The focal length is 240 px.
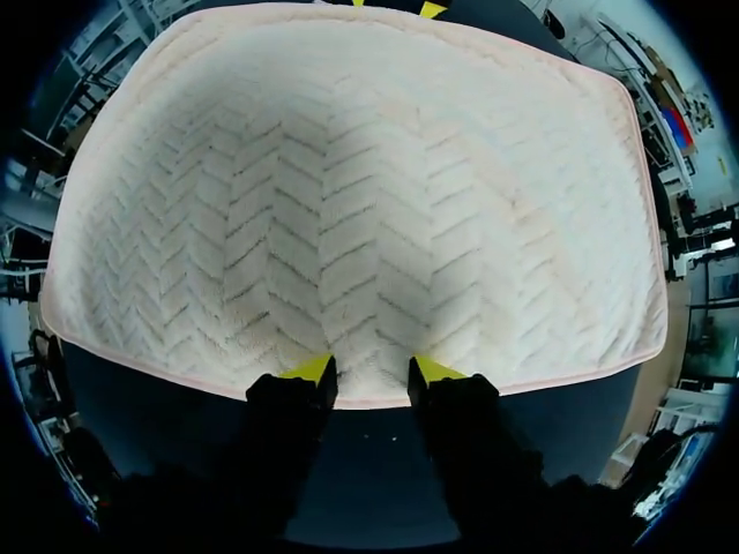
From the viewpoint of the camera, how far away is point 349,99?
4.87 inches

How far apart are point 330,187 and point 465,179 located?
0.239ft

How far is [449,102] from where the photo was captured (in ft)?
0.419

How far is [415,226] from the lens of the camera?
0.115m

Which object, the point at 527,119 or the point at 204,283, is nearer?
the point at 204,283

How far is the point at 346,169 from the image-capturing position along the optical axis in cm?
11.8

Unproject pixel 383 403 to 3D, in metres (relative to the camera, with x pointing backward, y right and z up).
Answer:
(-0.106, 0.004, -0.062)

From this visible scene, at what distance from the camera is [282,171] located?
116 millimetres

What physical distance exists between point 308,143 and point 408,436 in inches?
6.61

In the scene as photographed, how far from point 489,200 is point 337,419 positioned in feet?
0.461

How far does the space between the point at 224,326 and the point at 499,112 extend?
0.220 metres

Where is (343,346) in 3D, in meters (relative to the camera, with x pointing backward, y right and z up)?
(-0.107, -0.014, -0.033)

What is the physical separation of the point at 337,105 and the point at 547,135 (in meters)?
0.158

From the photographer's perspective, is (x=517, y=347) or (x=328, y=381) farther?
(x=517, y=347)

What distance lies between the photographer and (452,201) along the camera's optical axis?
4.66 inches

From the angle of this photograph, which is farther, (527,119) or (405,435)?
(527,119)

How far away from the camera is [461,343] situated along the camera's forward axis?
0.110m

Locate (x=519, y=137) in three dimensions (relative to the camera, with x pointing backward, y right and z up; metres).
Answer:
(-0.127, 0.100, 0.095)

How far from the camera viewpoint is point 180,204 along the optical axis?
4.35 inches

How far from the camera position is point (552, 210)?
4.83 inches

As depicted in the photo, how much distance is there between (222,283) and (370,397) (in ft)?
0.306
